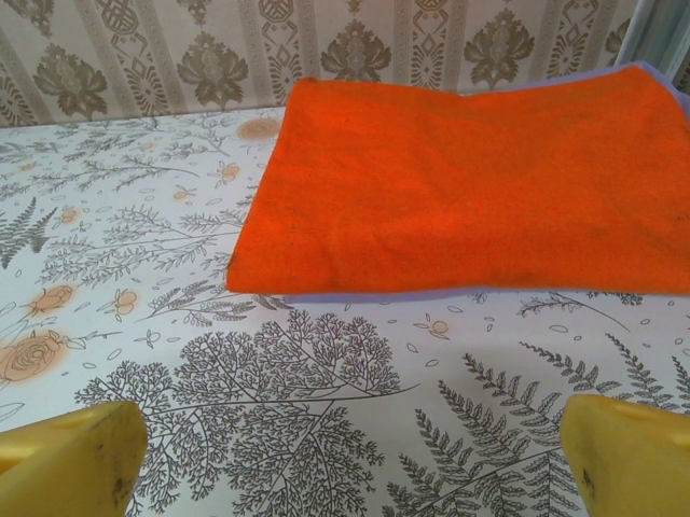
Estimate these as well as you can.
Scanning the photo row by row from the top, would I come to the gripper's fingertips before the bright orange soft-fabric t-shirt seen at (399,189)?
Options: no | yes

no

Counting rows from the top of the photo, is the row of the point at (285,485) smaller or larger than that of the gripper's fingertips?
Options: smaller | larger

larger

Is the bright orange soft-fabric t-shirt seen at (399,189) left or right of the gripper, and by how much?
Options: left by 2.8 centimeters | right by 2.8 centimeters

right by 2.8 centimeters

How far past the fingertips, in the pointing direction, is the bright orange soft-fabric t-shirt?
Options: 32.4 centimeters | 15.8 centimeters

15.8 centimeters

